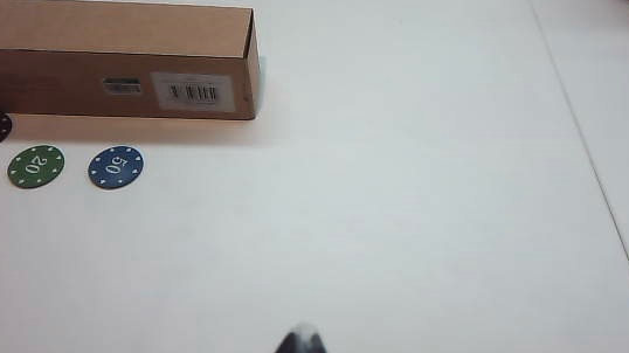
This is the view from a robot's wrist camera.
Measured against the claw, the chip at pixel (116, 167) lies left.
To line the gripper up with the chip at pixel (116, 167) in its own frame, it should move 6.8 inches to the left and 6.0 inches down.
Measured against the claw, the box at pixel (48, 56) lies left.
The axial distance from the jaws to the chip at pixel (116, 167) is 10.2 inches.
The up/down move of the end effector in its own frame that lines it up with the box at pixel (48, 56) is 3.1 inches down.
